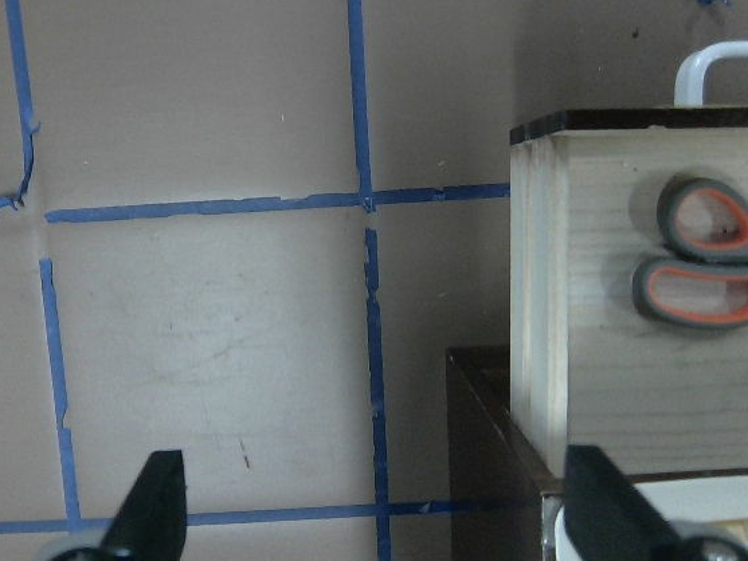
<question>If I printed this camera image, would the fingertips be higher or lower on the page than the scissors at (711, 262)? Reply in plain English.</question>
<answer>The fingertips are lower in the camera image.</answer>
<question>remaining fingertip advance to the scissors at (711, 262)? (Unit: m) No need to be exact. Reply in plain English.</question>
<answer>Looks like 0.17m.</answer>
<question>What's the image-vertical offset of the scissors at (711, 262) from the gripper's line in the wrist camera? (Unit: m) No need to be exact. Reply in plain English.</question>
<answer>Around 0.03m up, I think.</answer>
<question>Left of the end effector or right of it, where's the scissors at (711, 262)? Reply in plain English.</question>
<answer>It's right for the scissors at (711, 262).</answer>
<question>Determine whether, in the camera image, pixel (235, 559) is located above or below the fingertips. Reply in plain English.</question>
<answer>In the camera image, pixel (235, 559) is below the fingertips.</answer>
